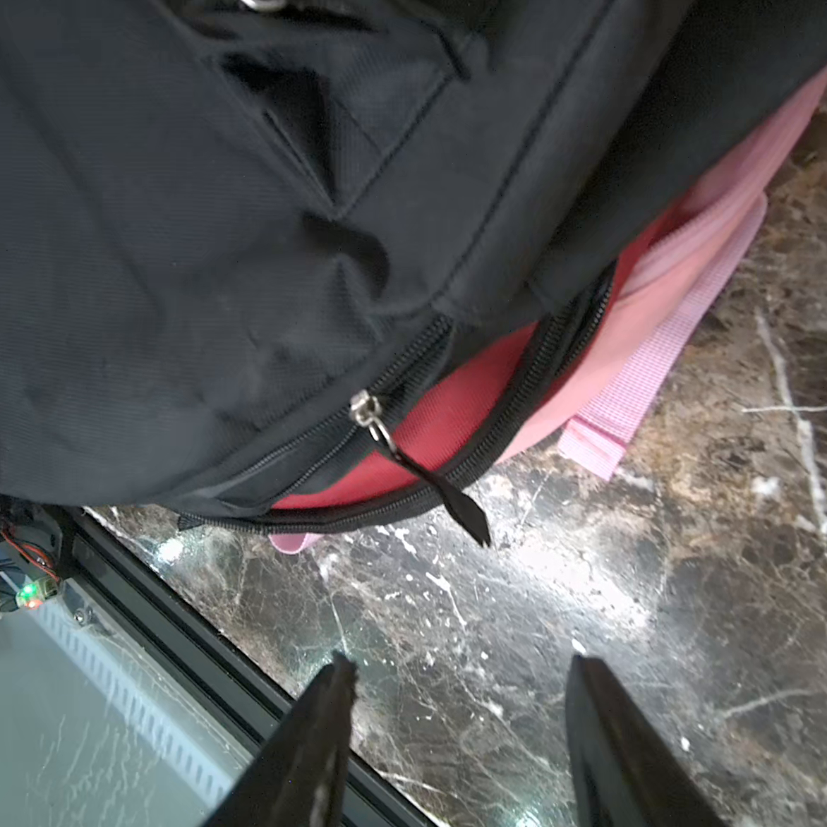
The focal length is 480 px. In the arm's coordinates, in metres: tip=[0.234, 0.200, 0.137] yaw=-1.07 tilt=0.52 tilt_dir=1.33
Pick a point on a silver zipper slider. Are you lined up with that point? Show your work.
Silver zipper slider: pixel (369, 413)
Spot straight below the gripper: (576, 504)
Error right in the picture ~ -0.035 m
Error up in the picture ~ 0.049 m
Picture right, in the arm's axes = (cos(yaw), sin(yaw)) = (cos(-1.07), sin(-1.07)) = (0.480, -0.877)
Picture up, in the arm's axes = (-sin(yaw), cos(yaw)) = (0.877, 0.480)
Move = error right * picture right + error up * picture up = -0.035 * (0.480, -0.877) + 0.049 * (0.877, 0.480) = (0.026, 0.054) m
Target = tip + move = (0.234, 0.200) + (0.026, 0.054) = (0.260, 0.254) m
Length of the move = sqrt(0.026**2 + 0.054**2) = 0.060 m
Lined up (within 0.02 m)? 0.060 >= 0.02, so no
